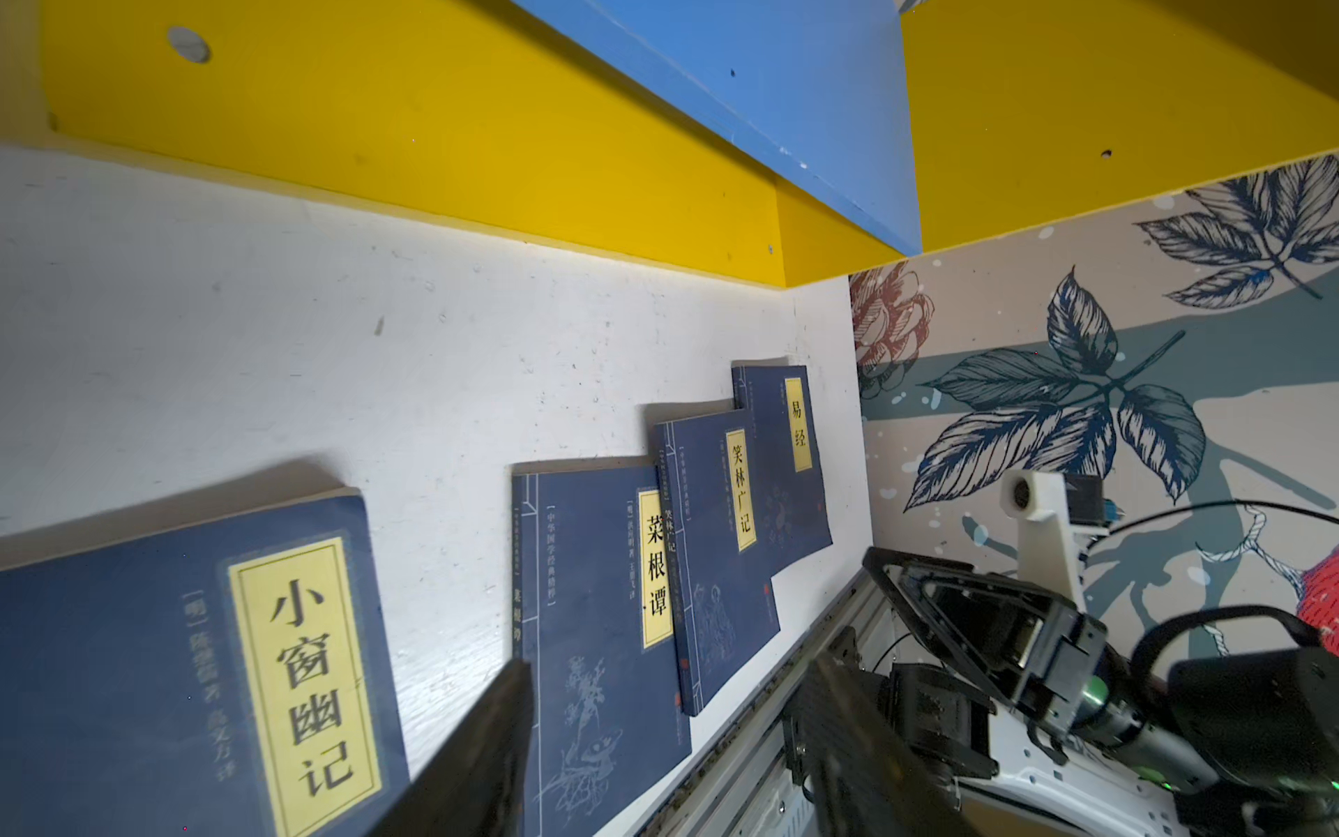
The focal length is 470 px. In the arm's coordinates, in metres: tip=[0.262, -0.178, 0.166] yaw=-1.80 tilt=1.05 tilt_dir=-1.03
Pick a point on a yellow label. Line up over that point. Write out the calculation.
Yellow label: pixel (290, 588)
Spot straight below the gripper: (377, 598)
Gap right in the image ≈ -0.026 m
Gap up in the image ≈ 0.006 m
Image right, in the arm's axes = (cos(yaw), sin(yaw)) = (cos(-1.80), sin(-1.80)) = (-0.227, -0.974)
Image up, in the arm's axes = (-sin(yaw), cos(yaw)) = (0.974, -0.227)
Move = gap right × image right + gap up × image up = -0.026 × (-0.227, -0.974) + 0.006 × (0.974, -0.227) = (0.012, 0.024) m
New position = tip + move = (0.262, -0.178) + (0.012, 0.024) = (0.274, -0.154) m
Distance to move = √(0.012² + 0.024²) = 0.027 m
Lined up before the move (within 0.02 m)? 0.027 ≥ 0.02, so no
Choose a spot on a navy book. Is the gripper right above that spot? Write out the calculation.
Navy book: pixel (593, 623)
Spot straight below the gripper: (377, 598)
Gap right in the image ≈ 0.118 m
Gap up in the image ≈ -0.030 m
Image right, in the arm's axes = (cos(yaw), sin(yaw)) = (cos(-1.80), sin(-1.80)) = (-0.227, -0.974)
Image up, in the arm's axes = (-sin(yaw), cos(yaw)) = (0.974, -0.227)
Move = gap right × image right + gap up × image up = 0.118 × (-0.227, -0.974) + (-0.030) × (0.974, -0.227) = (-0.056, -0.108) m
New position = tip + move = (0.262, -0.178) + (-0.056, -0.108) = (0.206, -0.286) m
Distance to move = √((-0.056)² + (-0.108)²) = 0.122 m
Lined up (within 0.02 m)? 0.122 ≥ 0.02, so no
